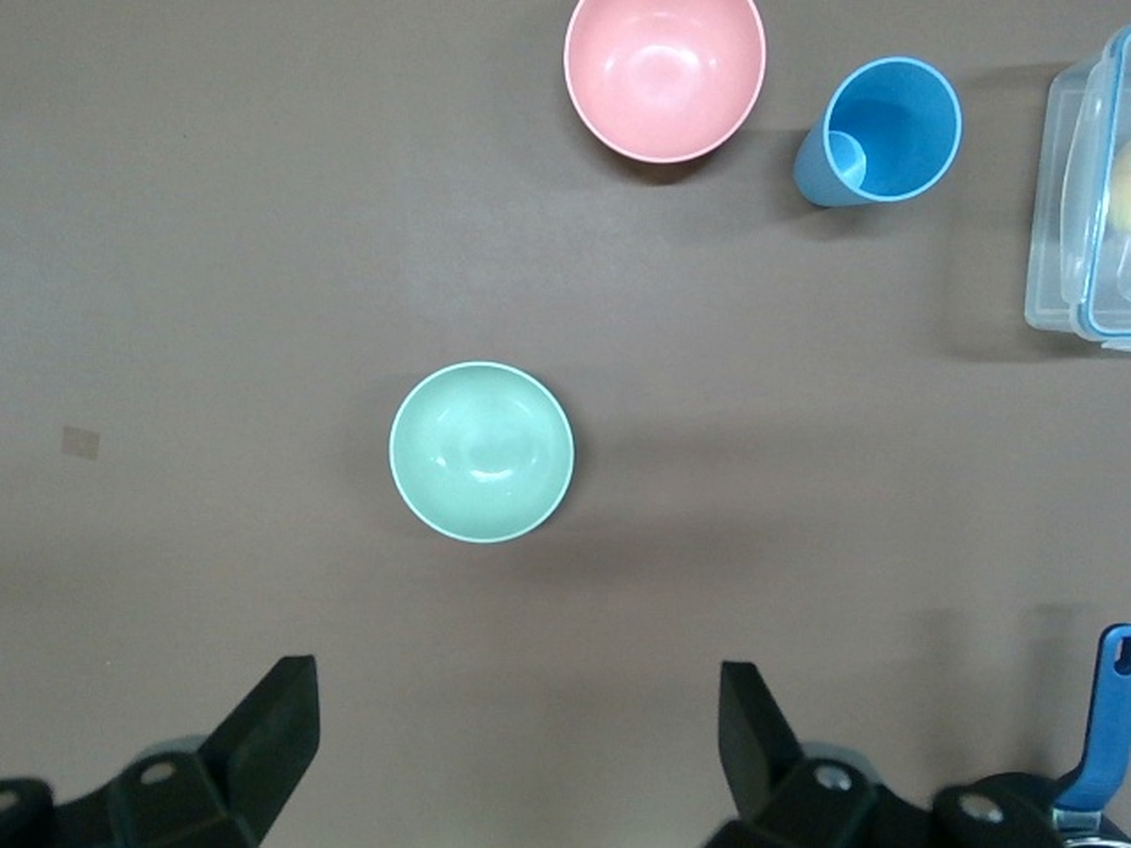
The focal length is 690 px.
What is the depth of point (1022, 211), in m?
0.52
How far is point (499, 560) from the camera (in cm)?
56.7
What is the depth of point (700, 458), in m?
0.55
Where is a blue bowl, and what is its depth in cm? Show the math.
Position in the image: (481, 440)
Opposite edges: (389, 452), (573, 452)
Apparent size = 573 - 389 = 184 px
Physical size ≈ 13.8 cm
Distance = focal length * physical size / apparent size = 690 * 13.8 / 184 = 51.8 cm
